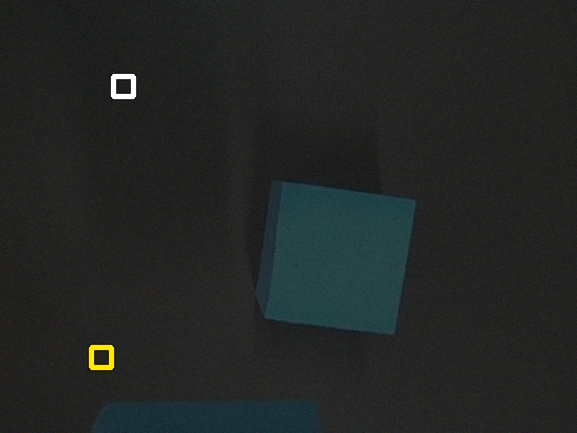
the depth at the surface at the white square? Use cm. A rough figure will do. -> 33 cm
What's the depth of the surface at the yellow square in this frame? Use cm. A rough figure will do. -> 33 cm
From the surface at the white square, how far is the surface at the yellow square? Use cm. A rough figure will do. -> 14 cm
